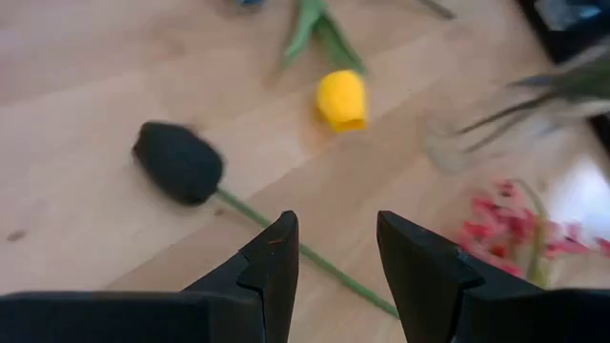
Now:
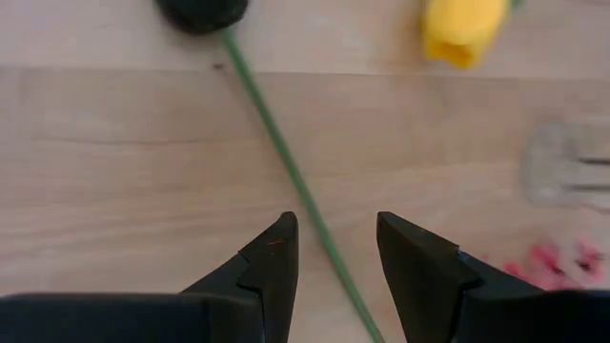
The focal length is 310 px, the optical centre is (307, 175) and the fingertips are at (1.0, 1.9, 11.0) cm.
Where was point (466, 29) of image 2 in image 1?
[348, 109]
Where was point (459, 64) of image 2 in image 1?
[357, 126]
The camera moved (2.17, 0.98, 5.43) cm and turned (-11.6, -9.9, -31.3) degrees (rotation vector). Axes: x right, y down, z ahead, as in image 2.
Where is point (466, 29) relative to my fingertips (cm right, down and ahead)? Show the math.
In image 1: (348, 109)
Lens distortion: small
Corrected for the turn = (348, 109) rotated by (11.6, 9.9, 31.3) degrees = (456, 88)
Disparity in y = 88 - 29 = 59 px
Pixels from centre = 88 - 175 = -87 px
Depth = (focal length * move down - pixels from centre * move ahead) / disparity = (310 * 0.98 - (-87) * 5.43) / 59 = (303.8 - (-472.41)) / 59 = 776.21 / 59 = 13.2 cm
Right of the camera ~ 6.9 cm
Down from the camera ~ -6.3 cm
From the fingertips = (right, down, depth) - fingertips = (6.9, -6.3, 13.2) - (1.0, 1.9, 11.0) = (5.9, -8.2, 2.2) cm
Is that point where the fingertips would close? no
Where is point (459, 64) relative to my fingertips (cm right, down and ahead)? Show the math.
In image 1: (357, 126)
Lens distortion: small
Corrected for the turn = (357, 126) rotated by (11.6, 9.9, 31.3) degrees = (453, 110)
Disparity in y = 110 - 64 = 46 px
Pixels from centre = 110 - 175 = -65 px
Depth = (focal length * move down - pixels from centre * move ahead) / disparity = (310 * 0.98 - (-65) * 5.43) / 46 = (303.8 - (-352.95)) / 46 = 656.75 / 46 = 14.3 cm
Right of the camera = (x - centre x) * depth / focal length = (459 - 307) * 14.3 / 310 = 7.0 cm
Down from the camera = (y - centre y) * depth / focal length = (64 - 175) * 14.3 / 310 = -5.1 cm
From the fingertips = (right, down, depth) - fingertips = (7.0, -5.1, 14.3) - (1.0, 1.9, 11.0) = (6.0, -7.0, 3.3) cm
Is that point where the fingertips would close? no
